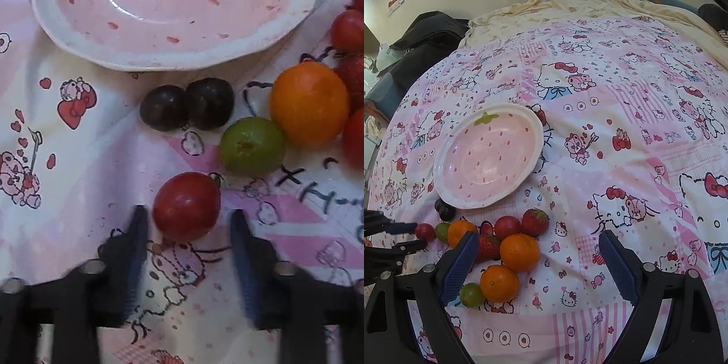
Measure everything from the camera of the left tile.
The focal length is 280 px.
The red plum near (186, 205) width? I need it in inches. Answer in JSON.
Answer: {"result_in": 1.1}
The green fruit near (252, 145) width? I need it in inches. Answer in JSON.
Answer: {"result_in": 1.3}
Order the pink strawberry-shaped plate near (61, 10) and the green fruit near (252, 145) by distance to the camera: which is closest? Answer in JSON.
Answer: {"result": "green fruit"}
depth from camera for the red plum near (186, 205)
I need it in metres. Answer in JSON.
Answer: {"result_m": 0.107}
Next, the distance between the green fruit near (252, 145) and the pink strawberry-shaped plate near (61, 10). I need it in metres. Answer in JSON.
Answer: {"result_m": 0.142}
